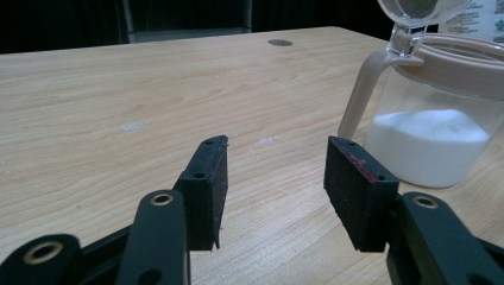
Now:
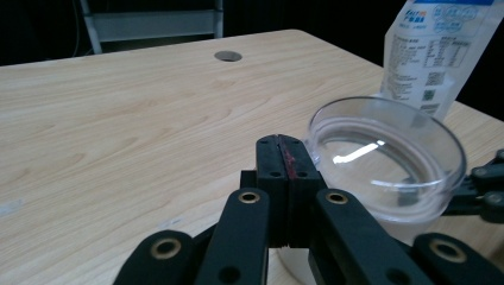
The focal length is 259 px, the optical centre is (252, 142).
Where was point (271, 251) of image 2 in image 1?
hidden
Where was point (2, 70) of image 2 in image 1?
[98, 49]
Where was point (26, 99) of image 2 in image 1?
[123, 65]
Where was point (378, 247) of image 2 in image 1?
on the gripper
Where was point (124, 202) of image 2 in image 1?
[226, 126]
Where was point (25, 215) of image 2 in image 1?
[150, 130]
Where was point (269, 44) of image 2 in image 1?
[313, 36]
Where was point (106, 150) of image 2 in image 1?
[199, 96]
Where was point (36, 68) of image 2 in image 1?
[122, 48]
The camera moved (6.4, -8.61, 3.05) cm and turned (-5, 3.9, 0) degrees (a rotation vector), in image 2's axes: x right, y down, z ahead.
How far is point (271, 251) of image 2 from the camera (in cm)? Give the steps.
Same point in image 1: hidden, so can't triangulate
Estimated depth ≈ 19.2 cm
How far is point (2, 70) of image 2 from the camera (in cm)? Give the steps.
Same point in image 1: (98, 49)
Lens distortion: small
With the camera's turn undone = (98, 49) rotated by (5, -3.9, 0) degrees = (67, 18)
Shift in x = 67 − 2 = 65 px
Pixels from centre = 67 − 252 = -185 px
Depth = (focal length × move right − pixels from centre × move ahead) ÷ shift = (259 × 6.4 − (-185) × 3.05) ÷ 65 = (1657.6 − (-564.25)) ÷ 65 = 2221.85 ÷ 65 = 34.2 cm
